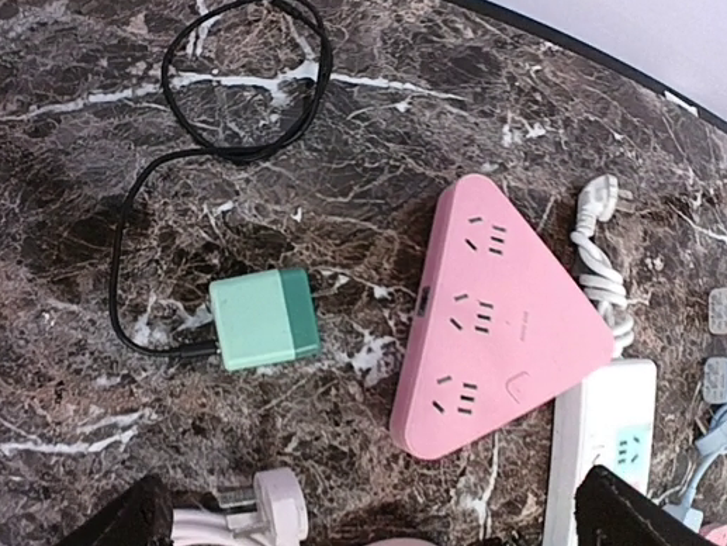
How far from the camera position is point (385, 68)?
0.276 metres

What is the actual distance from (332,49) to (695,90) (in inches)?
15.94

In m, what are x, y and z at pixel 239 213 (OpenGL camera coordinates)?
(-0.062, 0.030, -0.236)

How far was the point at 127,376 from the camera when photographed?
0.680ft

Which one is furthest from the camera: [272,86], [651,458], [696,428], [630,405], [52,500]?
[696,428]

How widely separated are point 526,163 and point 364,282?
14.3 centimetres

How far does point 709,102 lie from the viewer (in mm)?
420

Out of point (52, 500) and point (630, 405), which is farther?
point (630, 405)

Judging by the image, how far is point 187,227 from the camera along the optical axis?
22.6cm

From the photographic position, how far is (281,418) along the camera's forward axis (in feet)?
0.760

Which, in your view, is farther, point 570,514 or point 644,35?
point 644,35

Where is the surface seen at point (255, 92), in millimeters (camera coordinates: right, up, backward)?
(-59, 98, -245)

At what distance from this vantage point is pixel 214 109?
0.236m

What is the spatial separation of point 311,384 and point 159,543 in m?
0.154

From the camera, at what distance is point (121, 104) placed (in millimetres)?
218

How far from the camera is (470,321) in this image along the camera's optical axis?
238mm

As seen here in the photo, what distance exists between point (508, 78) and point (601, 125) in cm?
9.6

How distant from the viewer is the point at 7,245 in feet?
0.627

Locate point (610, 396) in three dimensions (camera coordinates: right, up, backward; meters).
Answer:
(0.156, -0.079, -0.272)

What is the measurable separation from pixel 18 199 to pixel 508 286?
255 millimetres

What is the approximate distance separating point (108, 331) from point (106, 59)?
0.470ft

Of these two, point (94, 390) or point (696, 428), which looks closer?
point (94, 390)

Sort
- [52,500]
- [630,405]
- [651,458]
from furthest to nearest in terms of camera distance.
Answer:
[651,458], [630,405], [52,500]
